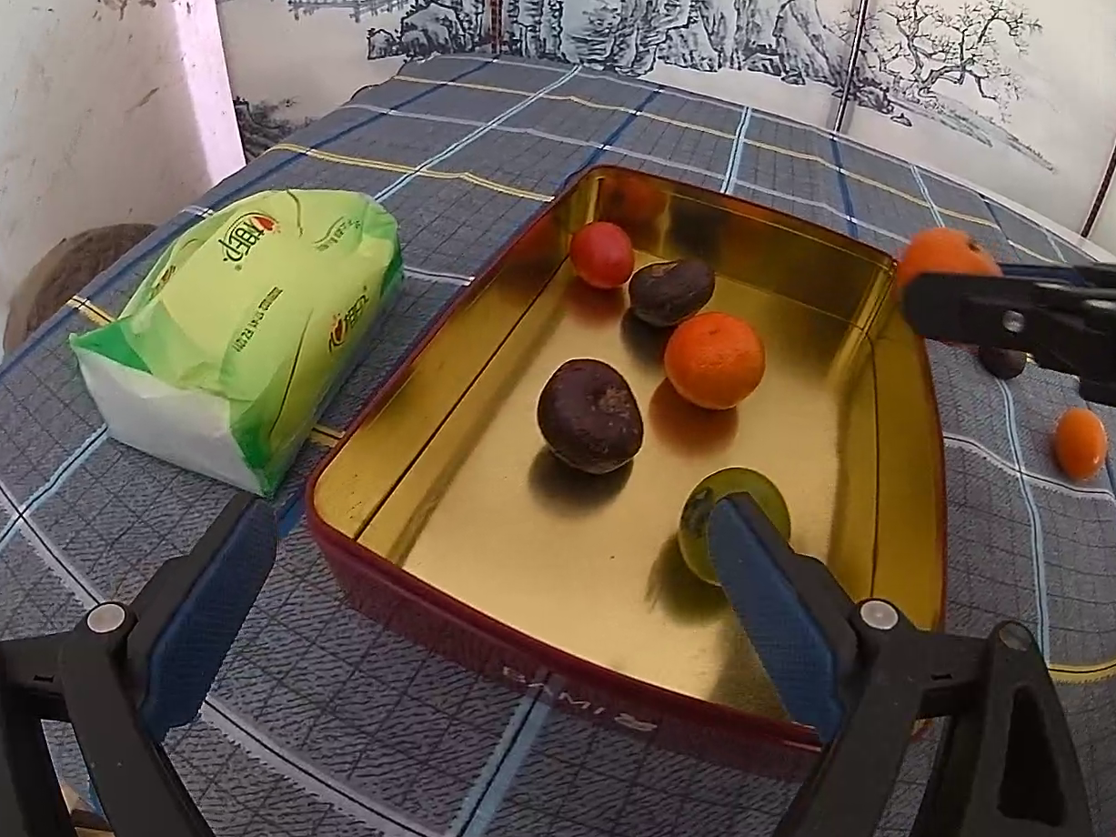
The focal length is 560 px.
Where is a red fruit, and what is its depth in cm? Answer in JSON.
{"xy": [602, 255], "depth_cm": 26.6}
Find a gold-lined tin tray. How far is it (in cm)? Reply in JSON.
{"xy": [816, 261], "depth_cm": 25.7}
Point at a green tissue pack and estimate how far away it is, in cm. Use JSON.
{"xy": [243, 325], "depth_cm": 17.8}
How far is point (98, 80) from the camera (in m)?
0.663
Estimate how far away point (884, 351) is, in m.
0.227
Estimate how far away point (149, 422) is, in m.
0.176
